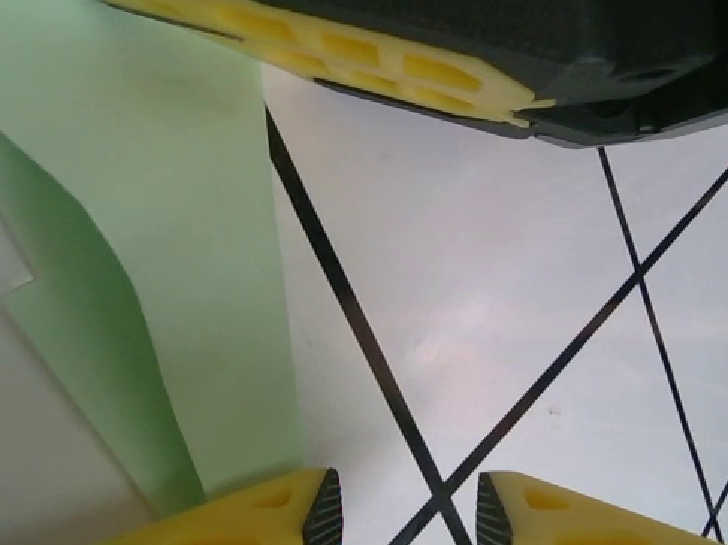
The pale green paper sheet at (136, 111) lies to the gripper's left.
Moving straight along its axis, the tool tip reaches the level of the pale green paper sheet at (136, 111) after 2.1 cm.
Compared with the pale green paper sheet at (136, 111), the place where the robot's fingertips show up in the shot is lower.
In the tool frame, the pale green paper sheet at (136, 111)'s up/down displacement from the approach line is 5.6 cm up.
